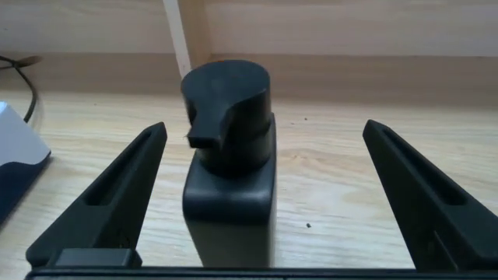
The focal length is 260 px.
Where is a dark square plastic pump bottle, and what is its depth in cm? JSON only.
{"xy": [229, 210], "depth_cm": 9.5}
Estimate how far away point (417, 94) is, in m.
0.315
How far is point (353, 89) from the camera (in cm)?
33.1
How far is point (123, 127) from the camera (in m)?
0.312
